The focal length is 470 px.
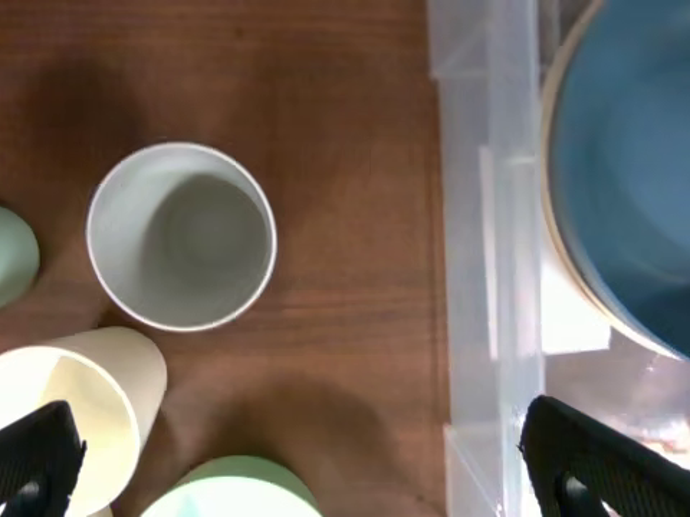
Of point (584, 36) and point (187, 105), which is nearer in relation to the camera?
point (584, 36)

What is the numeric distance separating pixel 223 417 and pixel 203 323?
0.11m

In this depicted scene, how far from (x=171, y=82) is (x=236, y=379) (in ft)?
0.58

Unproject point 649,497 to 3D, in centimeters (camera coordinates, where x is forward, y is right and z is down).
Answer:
(6.6, 4.1, 3.2)

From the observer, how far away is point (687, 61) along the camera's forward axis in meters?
0.25

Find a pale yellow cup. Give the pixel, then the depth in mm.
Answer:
[108, 430], 253 mm

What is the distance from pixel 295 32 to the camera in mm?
264

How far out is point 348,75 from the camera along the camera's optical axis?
10.59 inches

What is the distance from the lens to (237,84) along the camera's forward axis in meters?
0.26

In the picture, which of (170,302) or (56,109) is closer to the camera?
(170,302)

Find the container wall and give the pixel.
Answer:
[486,259]

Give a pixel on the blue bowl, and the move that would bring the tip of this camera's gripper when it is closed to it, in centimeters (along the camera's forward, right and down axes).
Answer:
(664, 171), offset (16.5, 17.7, -8.0)

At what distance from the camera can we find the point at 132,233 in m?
0.22

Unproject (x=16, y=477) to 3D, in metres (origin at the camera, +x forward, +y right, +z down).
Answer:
(0.071, -0.053, 0.036)

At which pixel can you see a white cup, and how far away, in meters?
(180,236), 0.263 meters

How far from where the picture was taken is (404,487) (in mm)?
291

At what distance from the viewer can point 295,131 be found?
0.27m

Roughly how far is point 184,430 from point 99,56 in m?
0.23

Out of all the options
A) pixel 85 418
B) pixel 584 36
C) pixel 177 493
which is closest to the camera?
pixel 584 36

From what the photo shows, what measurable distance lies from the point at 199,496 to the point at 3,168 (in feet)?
0.75

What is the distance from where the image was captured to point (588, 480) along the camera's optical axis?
0.258ft
